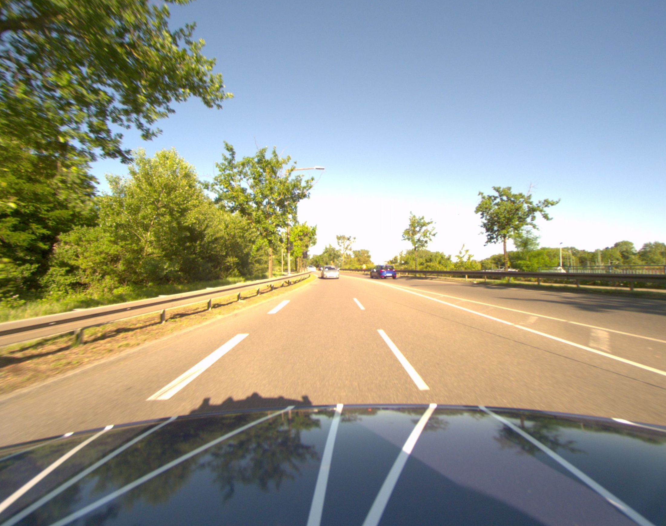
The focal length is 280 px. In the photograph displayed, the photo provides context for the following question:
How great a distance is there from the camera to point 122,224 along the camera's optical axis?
14073mm

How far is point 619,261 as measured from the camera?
14491 mm

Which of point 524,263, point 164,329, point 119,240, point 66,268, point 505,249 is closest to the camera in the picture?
point 164,329

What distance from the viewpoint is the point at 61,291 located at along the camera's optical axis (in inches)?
519

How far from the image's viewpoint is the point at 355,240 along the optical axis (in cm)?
6566

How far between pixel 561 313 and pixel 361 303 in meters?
6.46

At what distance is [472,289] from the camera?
14.7 meters

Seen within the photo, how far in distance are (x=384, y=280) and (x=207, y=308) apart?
54.8 feet

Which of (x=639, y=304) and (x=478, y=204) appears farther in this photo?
(x=478, y=204)

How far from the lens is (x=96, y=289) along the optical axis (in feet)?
45.5

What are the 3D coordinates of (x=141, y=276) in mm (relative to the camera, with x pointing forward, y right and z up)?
(15124, -10258, -723)

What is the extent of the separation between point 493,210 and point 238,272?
2085 centimetres

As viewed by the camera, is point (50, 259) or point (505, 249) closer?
point (50, 259)

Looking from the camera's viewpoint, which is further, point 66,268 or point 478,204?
point 478,204

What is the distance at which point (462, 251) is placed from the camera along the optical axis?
92.9ft

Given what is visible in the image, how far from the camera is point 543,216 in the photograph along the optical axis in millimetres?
16694

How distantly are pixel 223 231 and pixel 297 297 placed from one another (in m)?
9.79

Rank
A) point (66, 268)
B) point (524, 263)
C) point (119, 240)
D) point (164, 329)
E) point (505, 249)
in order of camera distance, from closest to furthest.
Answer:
point (164, 329) < point (66, 268) < point (119, 240) < point (505, 249) < point (524, 263)

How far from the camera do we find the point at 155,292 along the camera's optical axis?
552 inches

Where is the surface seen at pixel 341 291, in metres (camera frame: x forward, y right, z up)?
(16.55, 0.57, -1.71)

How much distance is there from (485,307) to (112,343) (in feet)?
34.2

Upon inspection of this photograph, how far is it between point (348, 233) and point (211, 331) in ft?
186

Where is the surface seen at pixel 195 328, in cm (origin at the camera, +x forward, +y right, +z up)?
(706, -345, -165)
